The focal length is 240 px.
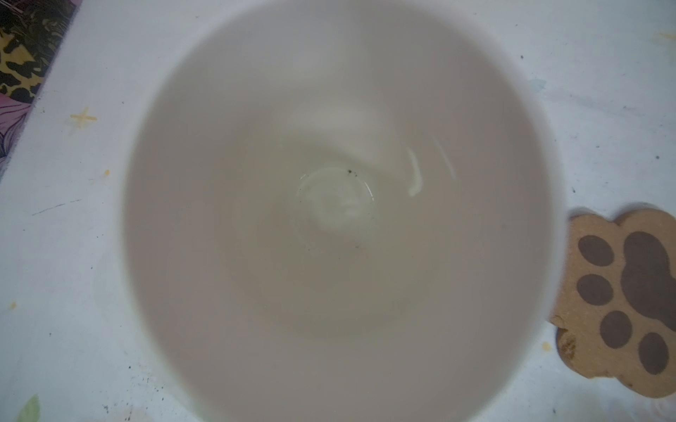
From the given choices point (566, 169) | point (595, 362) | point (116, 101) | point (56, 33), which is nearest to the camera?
point (595, 362)

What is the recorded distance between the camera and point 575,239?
0.563ft

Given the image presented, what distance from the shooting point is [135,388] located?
0.173m

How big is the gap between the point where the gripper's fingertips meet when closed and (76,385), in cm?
21.5

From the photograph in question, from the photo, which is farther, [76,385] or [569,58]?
[569,58]

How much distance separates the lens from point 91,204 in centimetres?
19.5

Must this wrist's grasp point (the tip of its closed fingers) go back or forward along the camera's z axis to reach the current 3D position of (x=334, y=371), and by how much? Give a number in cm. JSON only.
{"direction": "back", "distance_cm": 2.3}

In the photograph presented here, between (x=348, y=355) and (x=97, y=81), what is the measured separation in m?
0.294

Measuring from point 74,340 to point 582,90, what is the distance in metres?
0.442

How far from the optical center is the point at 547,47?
0.202 meters

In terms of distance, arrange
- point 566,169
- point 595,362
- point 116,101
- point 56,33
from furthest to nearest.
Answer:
point 56,33
point 116,101
point 566,169
point 595,362

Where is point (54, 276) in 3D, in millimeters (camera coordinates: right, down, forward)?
(-217, 54, 187)

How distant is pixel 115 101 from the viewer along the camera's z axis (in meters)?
0.208

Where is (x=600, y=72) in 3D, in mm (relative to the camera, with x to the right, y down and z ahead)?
(226, -101, 197)

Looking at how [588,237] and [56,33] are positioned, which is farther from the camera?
[56,33]

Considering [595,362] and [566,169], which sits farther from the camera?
[566,169]

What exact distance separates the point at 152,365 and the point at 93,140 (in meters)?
0.180

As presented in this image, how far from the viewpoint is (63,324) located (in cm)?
18.1

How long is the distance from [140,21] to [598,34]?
0.405m

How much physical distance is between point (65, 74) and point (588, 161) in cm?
45.0

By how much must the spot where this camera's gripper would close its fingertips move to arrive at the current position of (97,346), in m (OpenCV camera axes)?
(-0.173, 0.050, 0.084)

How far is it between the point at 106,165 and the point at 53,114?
2.77 inches

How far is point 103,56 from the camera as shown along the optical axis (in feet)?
0.705

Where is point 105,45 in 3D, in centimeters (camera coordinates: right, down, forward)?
(-20.4, -13.4, 21.6)

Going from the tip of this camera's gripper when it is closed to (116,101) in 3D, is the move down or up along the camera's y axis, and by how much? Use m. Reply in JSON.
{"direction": "up", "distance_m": 0.134}

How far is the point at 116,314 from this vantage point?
18.1 cm

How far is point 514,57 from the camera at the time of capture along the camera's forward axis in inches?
7.94
